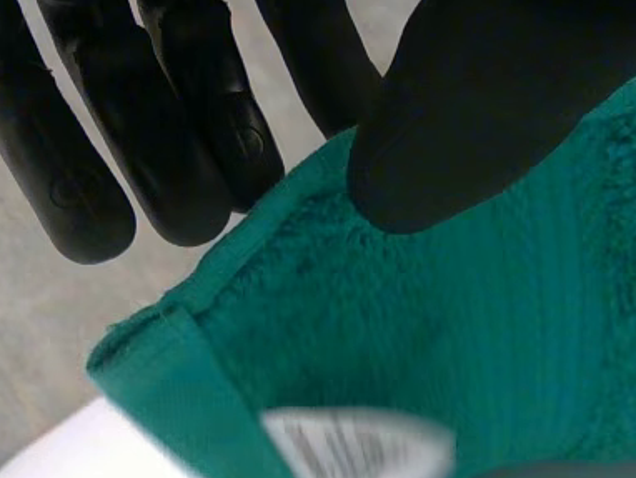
Query: the depth at the spot at (25,353) in cm?
Result: 63.9
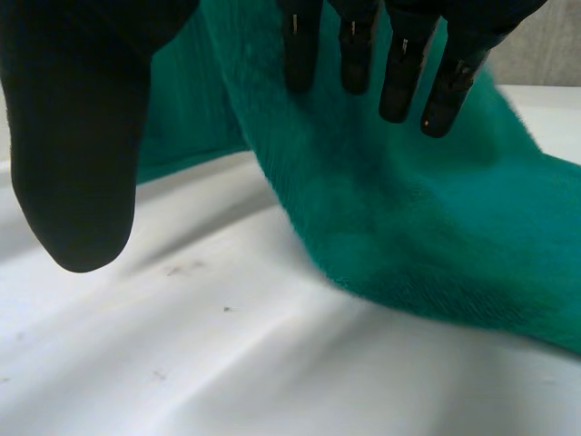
Query: the depth at the spot at (507,41) in cm?
Result: 61.5
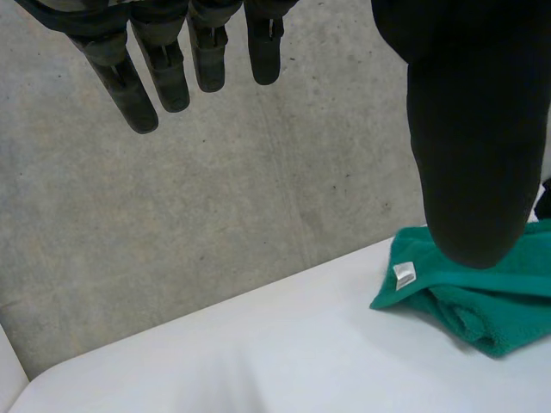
Query: the depth at the spot at (242,285) in cm?
Result: 69.8
